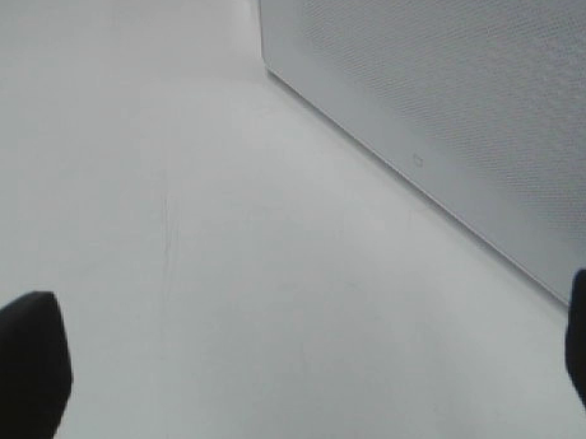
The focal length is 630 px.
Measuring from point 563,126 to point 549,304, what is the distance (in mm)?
137

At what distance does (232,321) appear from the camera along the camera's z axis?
1.329 ft

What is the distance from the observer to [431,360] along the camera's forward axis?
0.384 metres

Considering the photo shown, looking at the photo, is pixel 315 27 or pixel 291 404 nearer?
pixel 291 404

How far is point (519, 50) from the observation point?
12.17 inches

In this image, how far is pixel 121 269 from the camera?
1.419 feet

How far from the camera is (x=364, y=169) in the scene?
474 mm

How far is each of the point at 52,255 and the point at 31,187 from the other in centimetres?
6.8

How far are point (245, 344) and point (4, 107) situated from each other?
11.90 inches

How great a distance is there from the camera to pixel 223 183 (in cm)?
47.2

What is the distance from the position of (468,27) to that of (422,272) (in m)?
0.166

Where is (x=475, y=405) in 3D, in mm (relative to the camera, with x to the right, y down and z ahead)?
(105, 106, 367)

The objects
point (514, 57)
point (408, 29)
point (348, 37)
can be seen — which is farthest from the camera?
point (348, 37)

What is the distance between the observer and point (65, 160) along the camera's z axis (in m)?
0.493

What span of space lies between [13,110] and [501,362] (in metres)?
0.424

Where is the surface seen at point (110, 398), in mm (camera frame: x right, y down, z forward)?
(-105, 103, 381)

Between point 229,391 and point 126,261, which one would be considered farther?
point 126,261

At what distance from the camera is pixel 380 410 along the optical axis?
36.8cm

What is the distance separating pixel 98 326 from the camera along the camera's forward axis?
0.408 metres

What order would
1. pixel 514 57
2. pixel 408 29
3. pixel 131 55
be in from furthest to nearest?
pixel 131 55 > pixel 408 29 > pixel 514 57

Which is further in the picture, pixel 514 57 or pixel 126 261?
pixel 126 261

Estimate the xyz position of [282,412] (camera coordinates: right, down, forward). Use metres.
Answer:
(-0.006, 0.110, 0.370)

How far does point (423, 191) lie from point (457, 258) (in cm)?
5.7
